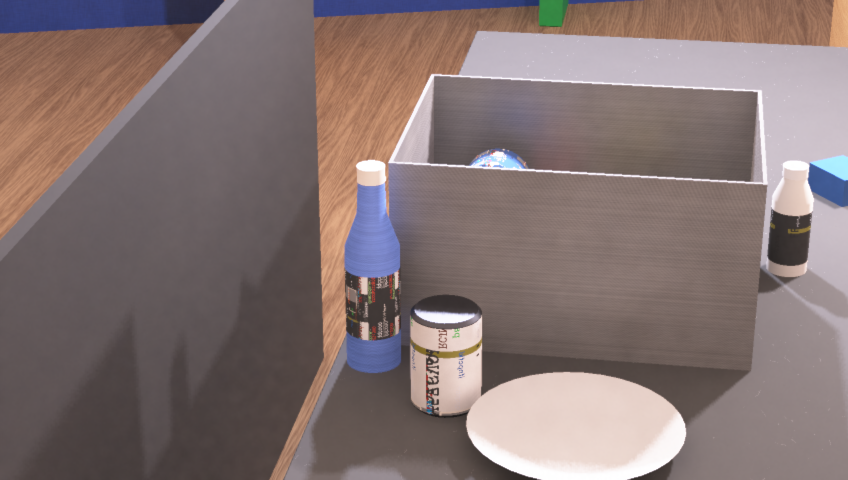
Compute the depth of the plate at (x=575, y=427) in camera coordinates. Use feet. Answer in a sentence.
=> The plate at (x=575, y=427) sits about 5.7 feet away.
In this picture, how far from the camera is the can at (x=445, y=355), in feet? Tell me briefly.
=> Somewhere near 5.7 feet.
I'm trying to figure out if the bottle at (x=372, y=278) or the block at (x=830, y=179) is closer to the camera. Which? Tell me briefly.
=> The bottle, by the look of it.
